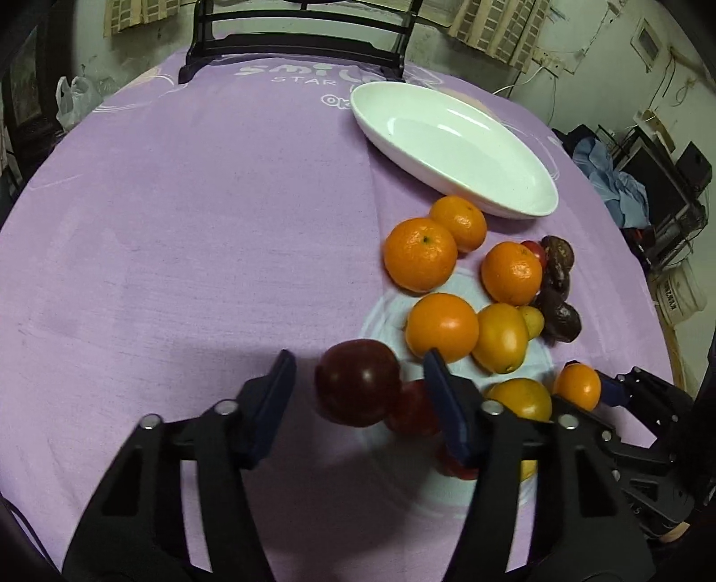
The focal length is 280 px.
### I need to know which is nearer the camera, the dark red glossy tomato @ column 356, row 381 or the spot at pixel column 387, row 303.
the dark red glossy tomato @ column 356, row 381

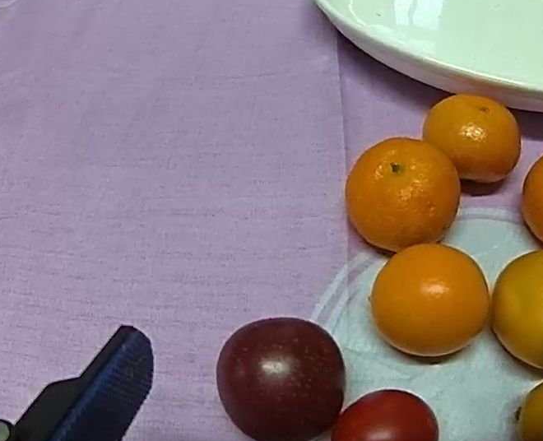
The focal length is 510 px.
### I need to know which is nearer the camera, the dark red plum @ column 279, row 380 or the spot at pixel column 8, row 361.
the dark red plum @ column 279, row 380

